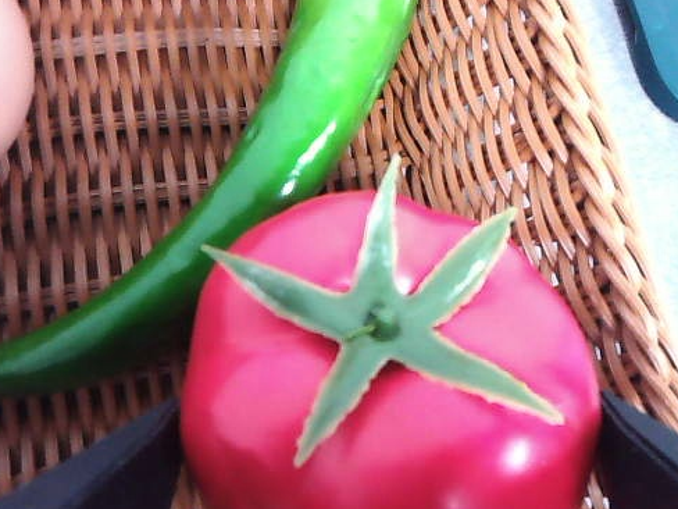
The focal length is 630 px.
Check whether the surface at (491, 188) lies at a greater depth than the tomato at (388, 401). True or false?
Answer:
true
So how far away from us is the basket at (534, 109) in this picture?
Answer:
about 151 mm
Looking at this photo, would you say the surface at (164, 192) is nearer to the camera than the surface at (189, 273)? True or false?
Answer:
false
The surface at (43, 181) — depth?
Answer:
about 174 mm
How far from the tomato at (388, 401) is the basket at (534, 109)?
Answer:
about 89 mm
